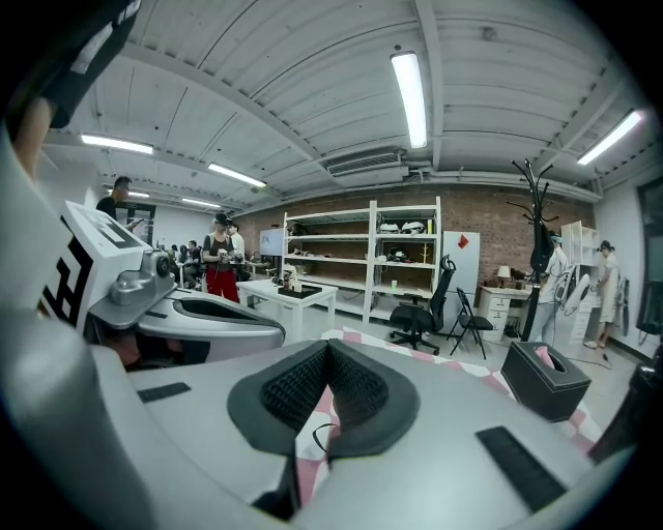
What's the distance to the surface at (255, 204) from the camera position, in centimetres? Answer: About 506.8 cm.
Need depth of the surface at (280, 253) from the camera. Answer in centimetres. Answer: About 382.5 cm.
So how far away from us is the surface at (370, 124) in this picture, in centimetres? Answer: About 170.7 cm.
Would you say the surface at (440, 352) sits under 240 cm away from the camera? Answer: Yes.
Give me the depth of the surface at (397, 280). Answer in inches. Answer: About 110.5 in.
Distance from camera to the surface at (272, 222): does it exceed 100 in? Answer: Yes.
